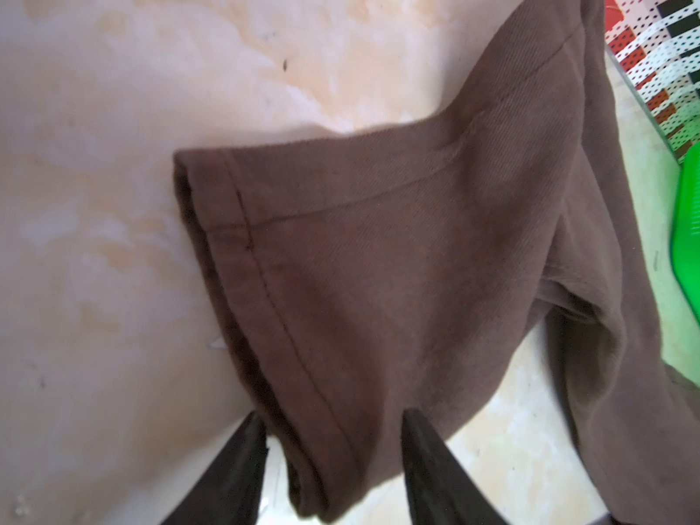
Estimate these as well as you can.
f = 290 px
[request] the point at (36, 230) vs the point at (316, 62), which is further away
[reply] the point at (316, 62)
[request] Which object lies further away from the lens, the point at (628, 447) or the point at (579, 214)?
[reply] the point at (628, 447)
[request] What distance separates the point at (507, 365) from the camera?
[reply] 14.5 centimeters
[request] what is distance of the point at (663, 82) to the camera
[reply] 39.4 centimeters
